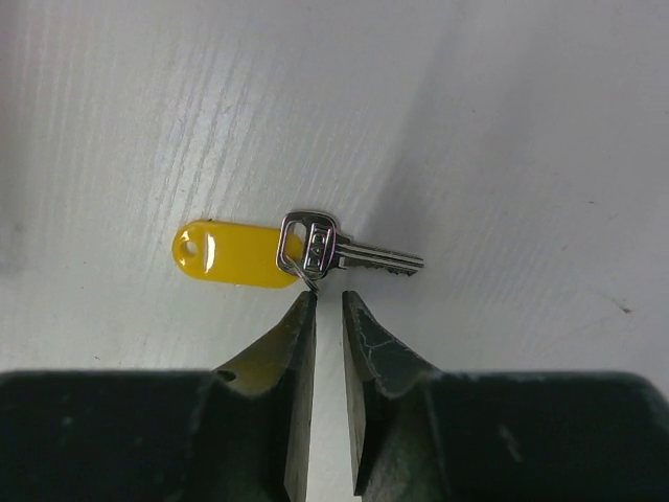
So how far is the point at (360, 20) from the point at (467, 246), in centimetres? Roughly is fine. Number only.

8

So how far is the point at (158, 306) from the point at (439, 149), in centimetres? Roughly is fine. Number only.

12

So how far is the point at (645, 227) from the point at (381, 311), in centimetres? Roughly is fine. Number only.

10

